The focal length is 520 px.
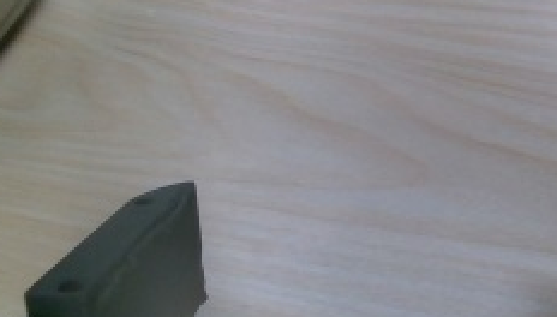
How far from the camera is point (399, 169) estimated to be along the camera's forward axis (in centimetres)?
13.7

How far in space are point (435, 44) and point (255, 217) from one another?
76 millimetres

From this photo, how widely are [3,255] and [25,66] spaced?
0.070 m

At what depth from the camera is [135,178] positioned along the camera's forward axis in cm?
15.4

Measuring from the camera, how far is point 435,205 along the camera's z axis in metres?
0.129

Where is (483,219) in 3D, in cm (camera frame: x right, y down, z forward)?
(5.1, 1.5, 12.4)

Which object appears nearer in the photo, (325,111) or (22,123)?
(325,111)

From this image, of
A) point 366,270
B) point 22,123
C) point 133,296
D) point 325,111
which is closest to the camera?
point 133,296

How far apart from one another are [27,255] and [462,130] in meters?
0.122

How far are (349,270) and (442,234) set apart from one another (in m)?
0.025

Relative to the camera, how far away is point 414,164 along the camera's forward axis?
0.136 meters

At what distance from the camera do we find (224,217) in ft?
0.463

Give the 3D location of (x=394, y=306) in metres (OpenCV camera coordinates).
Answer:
(0.027, 0.035, 0.118)

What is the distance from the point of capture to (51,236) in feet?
0.494

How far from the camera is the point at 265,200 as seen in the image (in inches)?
5.56

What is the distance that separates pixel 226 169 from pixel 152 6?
0.253 ft

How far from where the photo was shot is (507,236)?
120mm

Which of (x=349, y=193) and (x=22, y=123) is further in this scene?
(x=22, y=123)

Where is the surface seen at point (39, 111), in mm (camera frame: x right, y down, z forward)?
(-74, -14, 177)

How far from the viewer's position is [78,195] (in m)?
0.156

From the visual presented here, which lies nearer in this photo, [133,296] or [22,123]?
[133,296]

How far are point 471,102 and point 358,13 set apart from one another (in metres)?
0.050

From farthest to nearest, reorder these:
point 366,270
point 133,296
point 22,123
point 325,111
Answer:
point 22,123 > point 325,111 > point 366,270 > point 133,296
